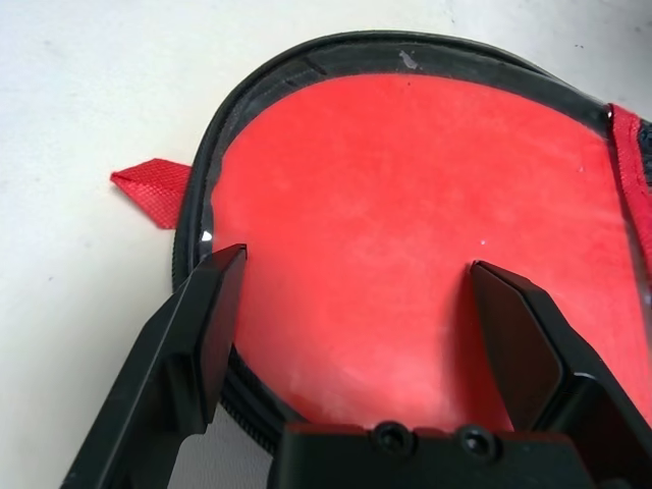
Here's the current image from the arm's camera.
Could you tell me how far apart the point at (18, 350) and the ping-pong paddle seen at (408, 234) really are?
0.13 m

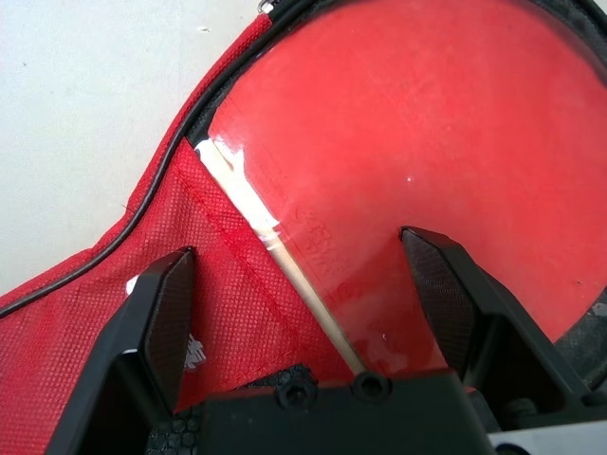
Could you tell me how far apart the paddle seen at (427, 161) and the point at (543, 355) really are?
0.09 m

